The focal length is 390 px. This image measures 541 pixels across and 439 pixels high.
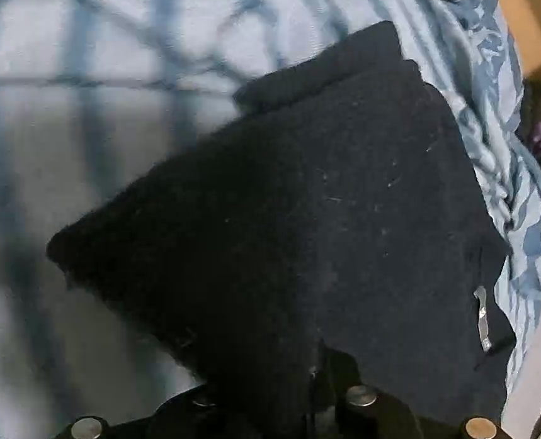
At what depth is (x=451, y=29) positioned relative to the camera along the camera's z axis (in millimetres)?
289

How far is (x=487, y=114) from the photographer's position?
0.316 meters

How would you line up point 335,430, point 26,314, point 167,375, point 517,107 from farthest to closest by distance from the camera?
point 517,107, point 167,375, point 26,314, point 335,430

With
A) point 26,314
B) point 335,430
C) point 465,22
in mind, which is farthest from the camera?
point 465,22

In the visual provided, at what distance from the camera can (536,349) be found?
1.604ft

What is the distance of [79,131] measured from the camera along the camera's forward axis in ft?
0.455

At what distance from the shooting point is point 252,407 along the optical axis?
82mm

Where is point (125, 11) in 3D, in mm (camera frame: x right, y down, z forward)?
(-62, -87, 138)

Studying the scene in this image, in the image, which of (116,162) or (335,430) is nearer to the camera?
(335,430)

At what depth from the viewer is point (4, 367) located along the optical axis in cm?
11.3

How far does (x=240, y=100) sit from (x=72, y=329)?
0.414 feet

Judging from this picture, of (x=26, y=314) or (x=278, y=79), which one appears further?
(x=278, y=79)

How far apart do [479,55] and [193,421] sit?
422 mm

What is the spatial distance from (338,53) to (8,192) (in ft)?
0.587

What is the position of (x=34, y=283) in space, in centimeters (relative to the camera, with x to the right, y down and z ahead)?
(-8.7, 2.3, 12.3)

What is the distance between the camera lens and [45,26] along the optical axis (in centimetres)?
12.2

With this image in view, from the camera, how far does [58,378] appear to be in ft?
0.406

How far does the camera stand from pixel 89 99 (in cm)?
14.0

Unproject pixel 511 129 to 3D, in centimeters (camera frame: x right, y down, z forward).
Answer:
(26.9, -10.2, 36.8)

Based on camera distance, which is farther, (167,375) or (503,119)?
(503,119)

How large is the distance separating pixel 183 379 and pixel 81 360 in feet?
0.151

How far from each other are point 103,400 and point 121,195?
8.3 centimetres
